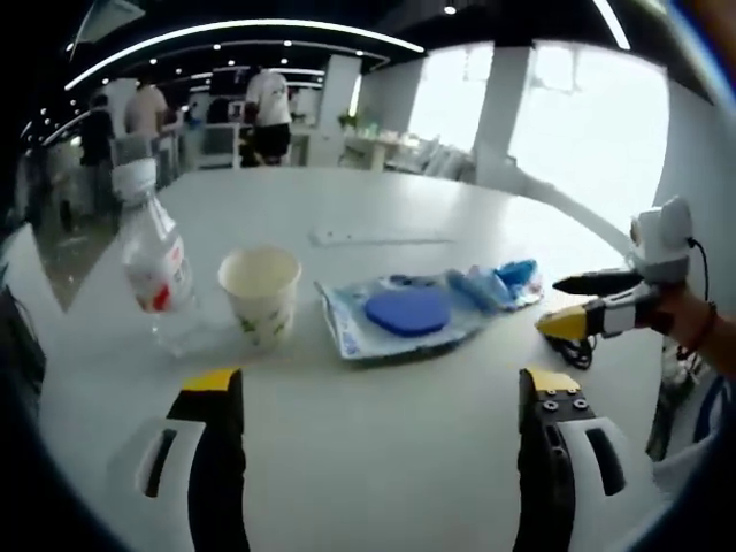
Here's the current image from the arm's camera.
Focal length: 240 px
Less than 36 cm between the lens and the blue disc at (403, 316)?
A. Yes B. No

A. Yes

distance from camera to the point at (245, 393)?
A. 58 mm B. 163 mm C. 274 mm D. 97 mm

B. 163 mm

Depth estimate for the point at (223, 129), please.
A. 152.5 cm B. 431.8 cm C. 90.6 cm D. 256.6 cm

A. 152.5 cm

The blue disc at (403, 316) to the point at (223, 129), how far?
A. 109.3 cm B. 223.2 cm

B. 223.2 cm

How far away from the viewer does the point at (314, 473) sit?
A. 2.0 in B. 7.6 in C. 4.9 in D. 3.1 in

C. 4.9 in

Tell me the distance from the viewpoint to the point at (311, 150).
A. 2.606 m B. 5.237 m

A. 2.606 m

